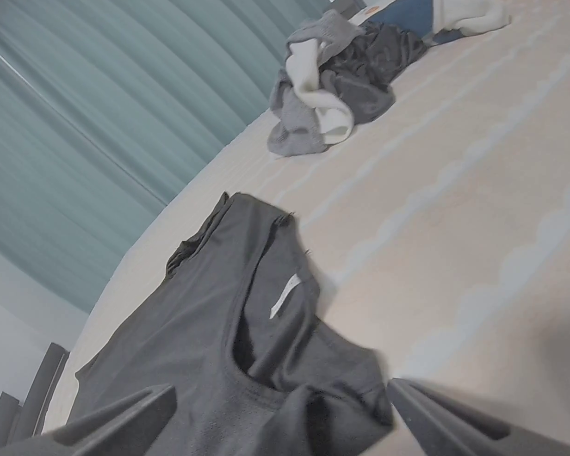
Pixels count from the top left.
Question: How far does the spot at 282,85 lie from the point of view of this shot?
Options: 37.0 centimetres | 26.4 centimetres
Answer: 37.0 centimetres

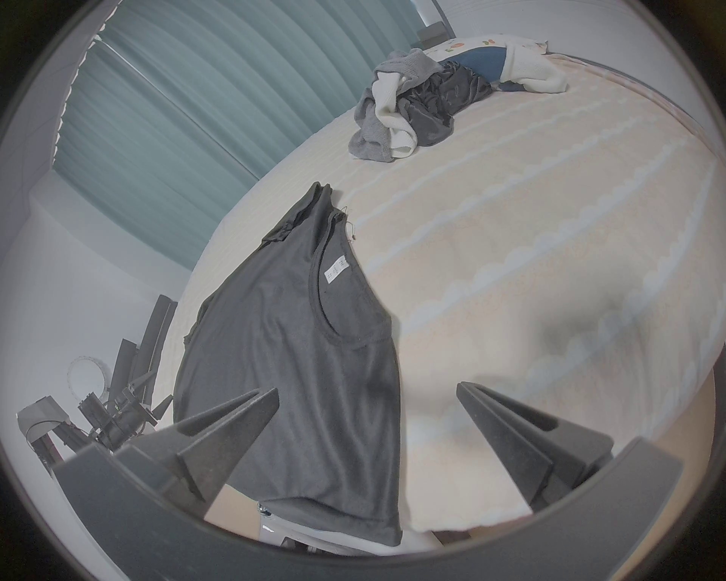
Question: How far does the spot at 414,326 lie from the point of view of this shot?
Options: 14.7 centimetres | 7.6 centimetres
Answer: 14.7 centimetres

